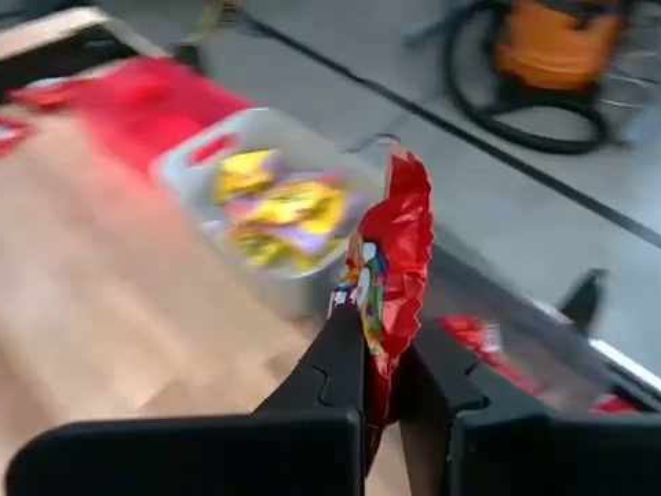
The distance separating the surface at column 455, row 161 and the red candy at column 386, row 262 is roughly 1.83 m.
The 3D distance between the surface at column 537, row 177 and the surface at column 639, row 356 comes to 0.78 m.
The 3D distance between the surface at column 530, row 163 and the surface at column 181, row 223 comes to 1.72 m.
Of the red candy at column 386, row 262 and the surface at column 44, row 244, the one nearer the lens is the red candy at column 386, row 262.
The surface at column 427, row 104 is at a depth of 2.06 m.
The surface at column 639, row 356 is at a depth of 1.31 m.
